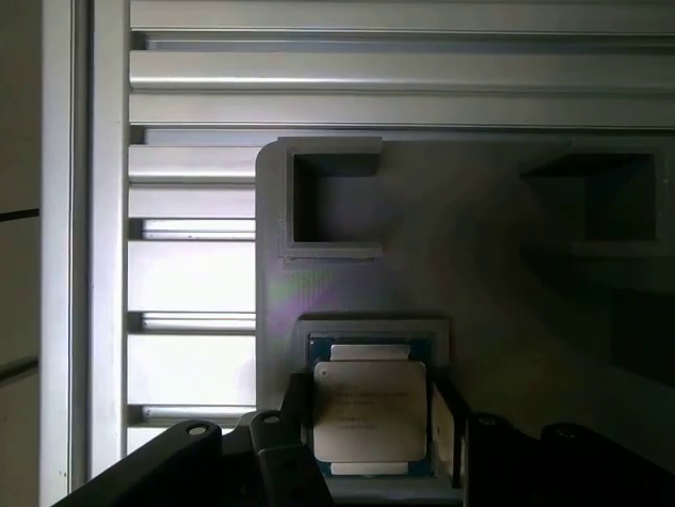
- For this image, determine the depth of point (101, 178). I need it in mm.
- About 178mm from the camera.
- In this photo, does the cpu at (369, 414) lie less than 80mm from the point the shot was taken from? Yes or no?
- no
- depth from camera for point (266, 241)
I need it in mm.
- Its depth is about 171mm.
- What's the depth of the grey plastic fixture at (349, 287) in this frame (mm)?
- Maybe 170mm.
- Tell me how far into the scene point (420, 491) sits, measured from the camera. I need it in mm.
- I'd estimate 157mm.
